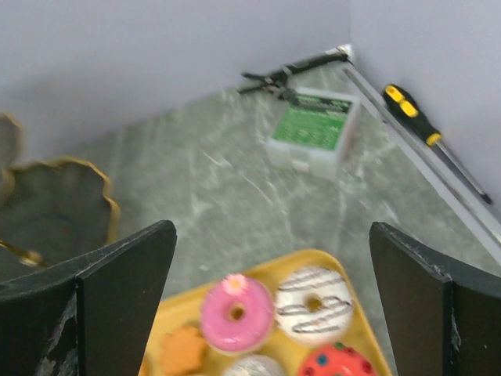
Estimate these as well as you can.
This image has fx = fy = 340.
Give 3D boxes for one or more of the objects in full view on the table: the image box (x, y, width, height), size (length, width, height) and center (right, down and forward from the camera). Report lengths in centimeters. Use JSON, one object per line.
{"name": "clear plastic box", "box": [265, 88, 96, 93], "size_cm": [10.5, 8.8, 4.4], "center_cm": [8.2, -6.3, 40.8]}

